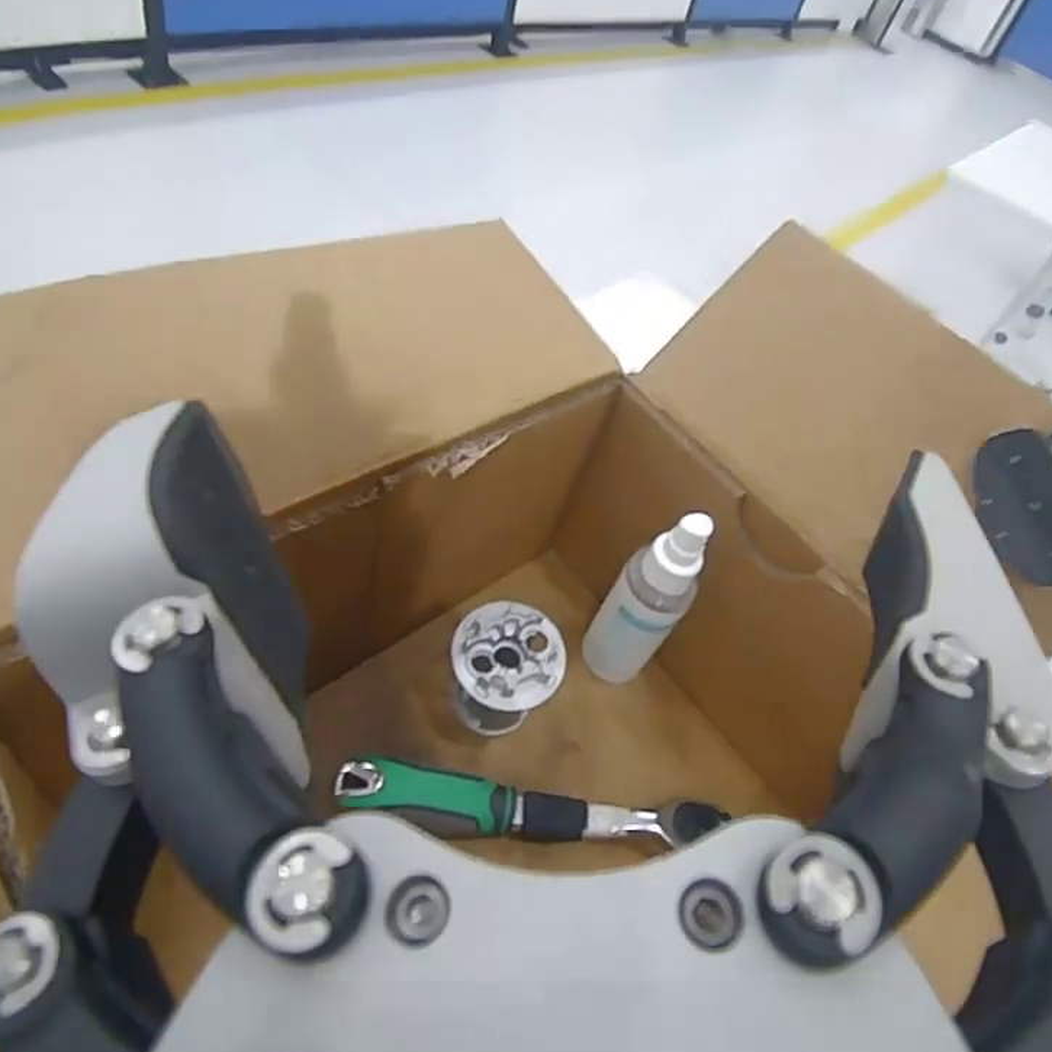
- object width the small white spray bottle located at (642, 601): 0.038 meters.
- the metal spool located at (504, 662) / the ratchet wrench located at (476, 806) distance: 0.067 meters.
